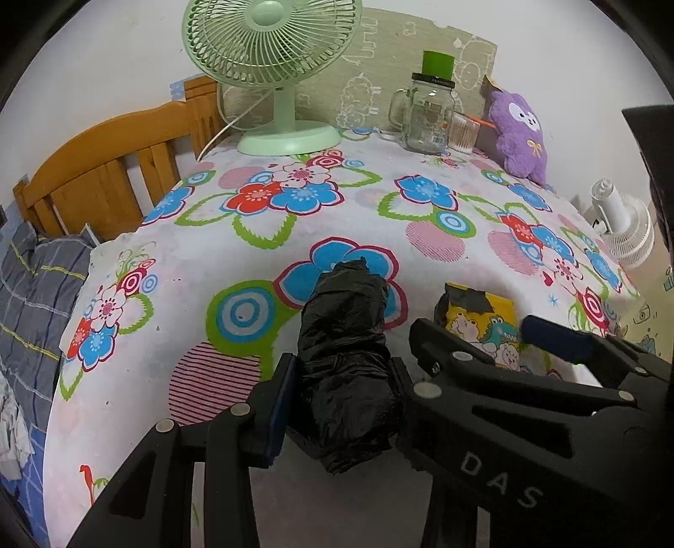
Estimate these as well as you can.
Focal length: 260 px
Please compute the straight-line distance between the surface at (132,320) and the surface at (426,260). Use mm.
About 223 millimeters, straight-line.
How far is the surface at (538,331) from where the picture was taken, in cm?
Estimated at 13.1 centimeters.
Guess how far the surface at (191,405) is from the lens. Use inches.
The camera is 4.3 inches from the surface at (191,405).
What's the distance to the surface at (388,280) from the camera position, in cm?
17.4 centimeters, roughly.
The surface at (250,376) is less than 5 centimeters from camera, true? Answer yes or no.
No.
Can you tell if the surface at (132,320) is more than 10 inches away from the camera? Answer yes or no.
No.
